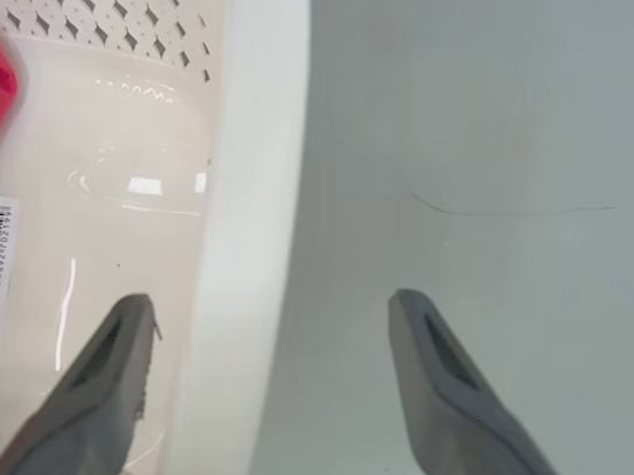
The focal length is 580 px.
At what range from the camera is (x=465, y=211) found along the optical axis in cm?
22.4

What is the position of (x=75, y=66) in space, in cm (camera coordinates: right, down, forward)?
(-9.2, -6.5, 21.1)

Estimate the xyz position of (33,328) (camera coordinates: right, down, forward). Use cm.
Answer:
(-10.3, 3.3, 20.4)

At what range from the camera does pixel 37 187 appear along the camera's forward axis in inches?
8.17

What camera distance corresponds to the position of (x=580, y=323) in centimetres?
22.1

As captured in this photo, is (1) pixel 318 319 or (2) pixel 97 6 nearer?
(2) pixel 97 6

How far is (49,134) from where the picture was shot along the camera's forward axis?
0.21 m

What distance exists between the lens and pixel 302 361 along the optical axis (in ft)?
0.72

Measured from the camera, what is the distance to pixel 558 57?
22.5 cm

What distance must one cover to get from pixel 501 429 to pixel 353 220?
0.497 ft

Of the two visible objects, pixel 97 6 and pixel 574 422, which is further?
pixel 574 422

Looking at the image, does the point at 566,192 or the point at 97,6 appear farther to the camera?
the point at 566,192

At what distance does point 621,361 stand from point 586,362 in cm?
1.2

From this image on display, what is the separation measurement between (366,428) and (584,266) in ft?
0.32

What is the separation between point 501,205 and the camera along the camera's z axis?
22.3 centimetres

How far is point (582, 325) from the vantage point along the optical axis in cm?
22.1

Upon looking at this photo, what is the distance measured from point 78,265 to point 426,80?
149mm

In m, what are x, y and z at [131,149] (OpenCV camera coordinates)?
(-0.070, -0.033, 0.212)

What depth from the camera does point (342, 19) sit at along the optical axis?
0.744ft

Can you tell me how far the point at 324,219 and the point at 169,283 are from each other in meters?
0.06

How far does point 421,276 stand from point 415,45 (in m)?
0.09
